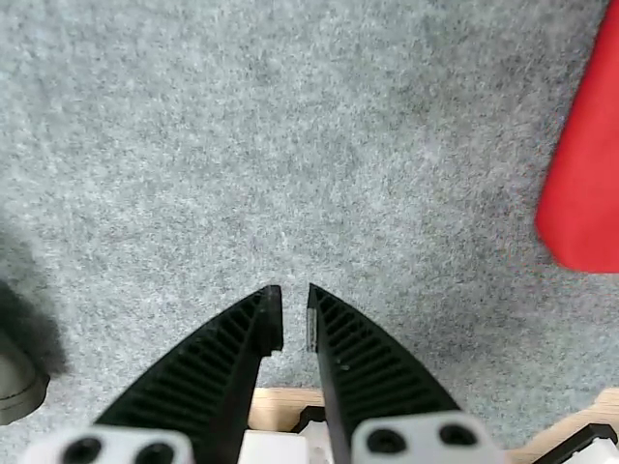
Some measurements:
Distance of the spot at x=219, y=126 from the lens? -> Around 18.4 centimeters
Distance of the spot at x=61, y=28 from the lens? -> Around 16.8 centimeters
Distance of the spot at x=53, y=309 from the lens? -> Around 22.8 centimeters
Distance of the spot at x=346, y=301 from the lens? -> Around 22.3 centimeters
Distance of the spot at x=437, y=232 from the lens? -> Around 20.6 centimeters
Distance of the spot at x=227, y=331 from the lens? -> Around 11.3 centimeters
